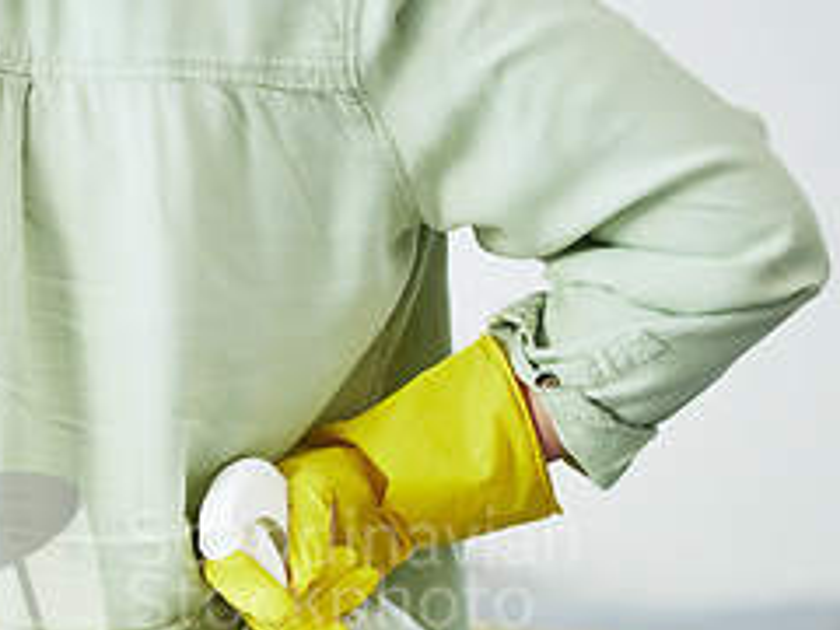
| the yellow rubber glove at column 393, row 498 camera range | 1.55 meters |
